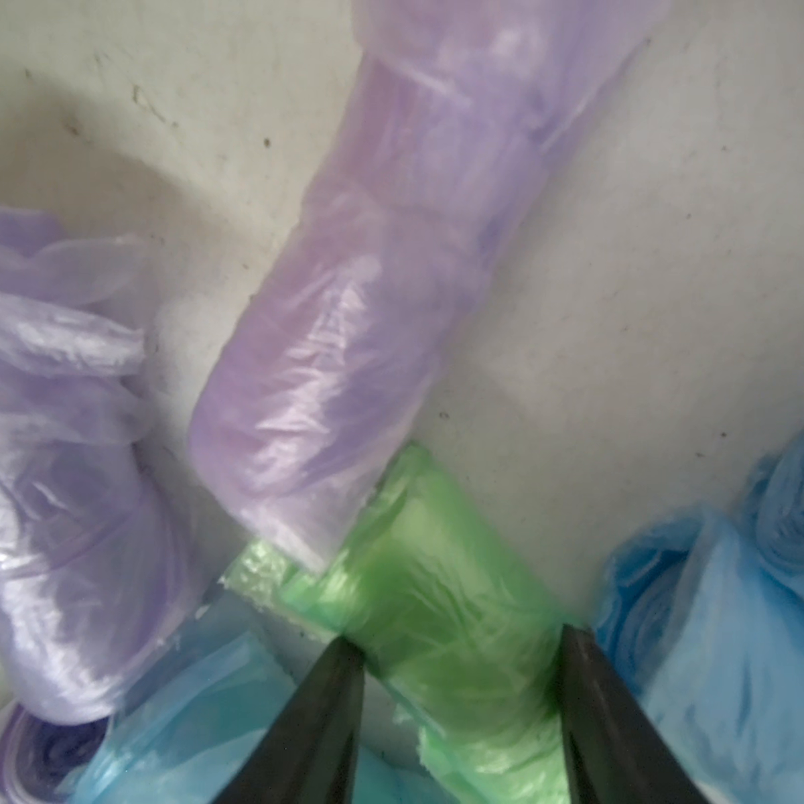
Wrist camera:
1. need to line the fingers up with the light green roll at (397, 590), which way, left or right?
Left
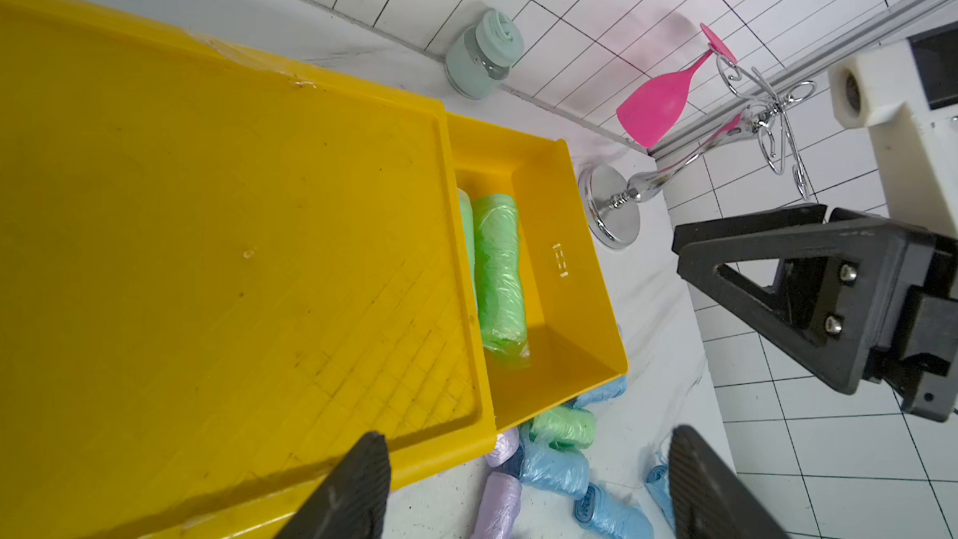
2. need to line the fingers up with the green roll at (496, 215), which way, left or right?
Left
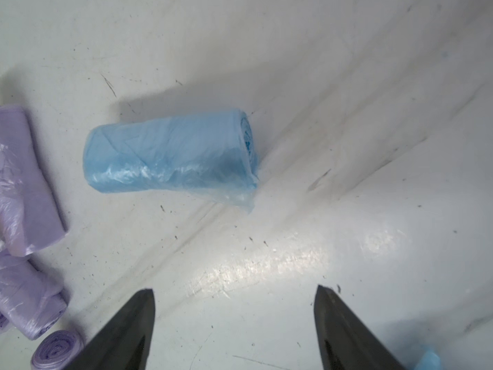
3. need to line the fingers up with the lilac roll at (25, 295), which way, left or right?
Left
